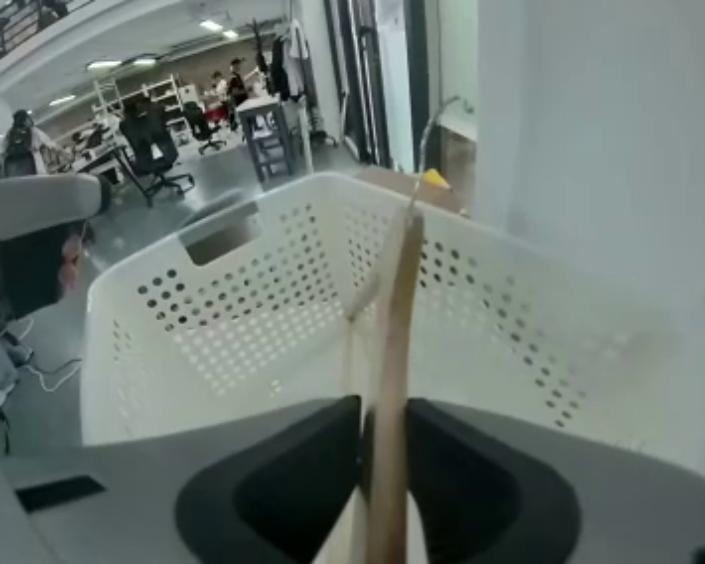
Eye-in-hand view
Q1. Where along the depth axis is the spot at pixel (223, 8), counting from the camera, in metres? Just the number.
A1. 3.532

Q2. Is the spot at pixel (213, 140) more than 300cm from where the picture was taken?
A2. Yes

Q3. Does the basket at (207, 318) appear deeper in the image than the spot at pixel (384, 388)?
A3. Yes

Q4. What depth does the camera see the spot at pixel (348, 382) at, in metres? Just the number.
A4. 0.383

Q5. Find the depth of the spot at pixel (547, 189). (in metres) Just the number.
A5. 0.283

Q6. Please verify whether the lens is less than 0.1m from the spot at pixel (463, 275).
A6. No

